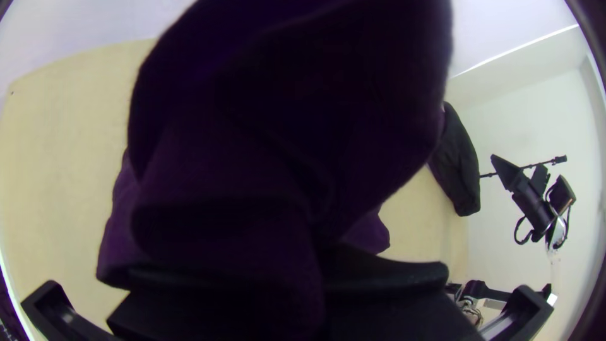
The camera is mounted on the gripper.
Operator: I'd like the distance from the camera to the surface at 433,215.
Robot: About 469mm.
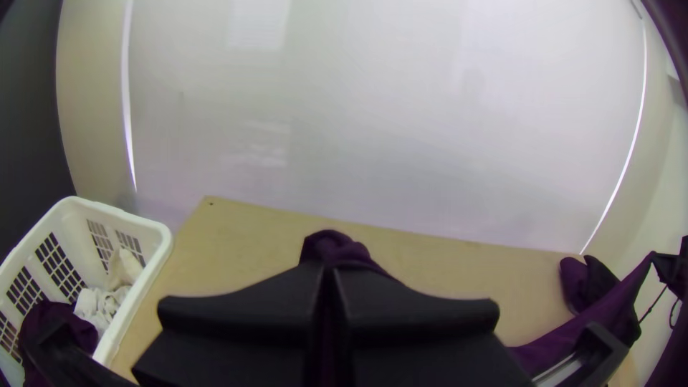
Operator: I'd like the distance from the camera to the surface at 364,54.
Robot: About 430mm.
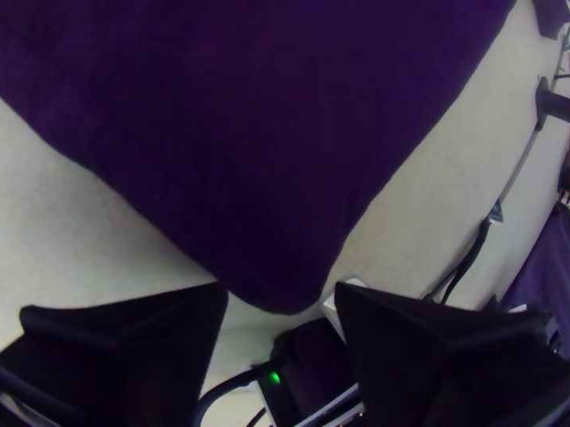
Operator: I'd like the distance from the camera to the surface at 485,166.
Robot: About 172mm.
